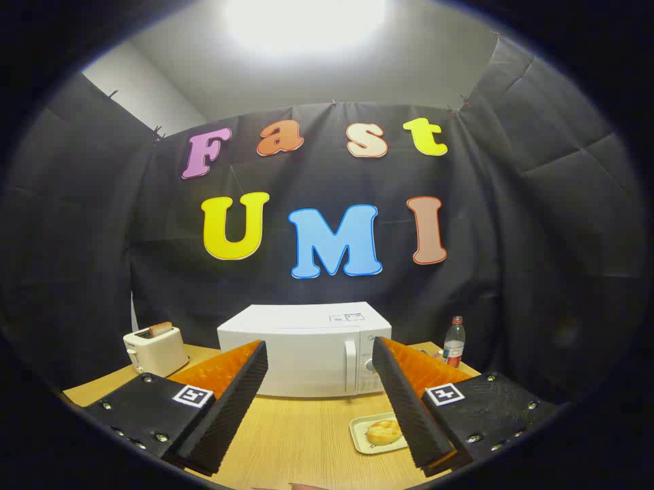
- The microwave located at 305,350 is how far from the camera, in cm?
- 43.6 cm, roughly.
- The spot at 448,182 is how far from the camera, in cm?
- 84.0 cm, roughly.
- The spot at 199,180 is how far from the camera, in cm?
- 90.0 cm, roughly.
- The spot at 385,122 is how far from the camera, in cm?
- 92.3 cm, roughly.
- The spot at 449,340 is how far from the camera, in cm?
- 49.7 cm, roughly.
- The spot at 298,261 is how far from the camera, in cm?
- 82.2 cm, roughly.
